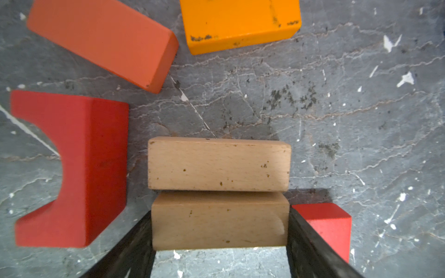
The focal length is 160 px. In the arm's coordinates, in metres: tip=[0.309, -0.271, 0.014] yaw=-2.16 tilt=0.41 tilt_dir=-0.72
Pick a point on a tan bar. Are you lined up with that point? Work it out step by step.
Tan bar: at (220, 221)
Where the gripper would land: (220, 220)
Error right in the image ~ -0.001 m
Error up in the image ~ 0.007 m
Image right, in the arm's axes = (cos(yaw), sin(yaw)) = (cos(-2.16), sin(-2.16)) = (-0.556, -0.831)
Image up, in the arm's axes = (-sin(yaw), cos(yaw)) = (0.831, -0.556)
Move = error right * image right + error up * image up = -0.001 * (-0.556, -0.831) + 0.007 * (0.831, -0.556) = (0.006, -0.003) m
Goal = tip + move = (0.309, -0.271) + (0.006, -0.003) = (0.315, -0.274) m
Length of the move = sqrt(0.006**2 + (-0.003)**2) = 0.007 m
Lined up (within 0.02 m)? 0.007 < 0.02, so yes
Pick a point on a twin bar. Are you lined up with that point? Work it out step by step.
Twin bar: at (218, 163)
Where the gripper would land: (220, 220)
Error right in the image ~ -0.002 m
Error up in the image ~ 0.036 m
Image right, in the arm's axes = (cos(yaw), sin(yaw)) = (cos(-2.16), sin(-2.16)) = (-0.556, -0.831)
Image up, in the arm's axes = (-sin(yaw), cos(yaw)) = (0.831, -0.556)
Move = error right * image right + error up * image up = -0.002 * (-0.556, -0.831) + 0.036 * (0.831, -0.556) = (0.031, -0.018) m
Goal = tip + move = (0.309, -0.271) + (0.031, -0.018) = (0.340, -0.289) m
Length of the move = sqrt(0.031**2 + (-0.018)**2) = 0.036 m
Lined up (within 0.02 m)? 0.036 >= 0.02, so no
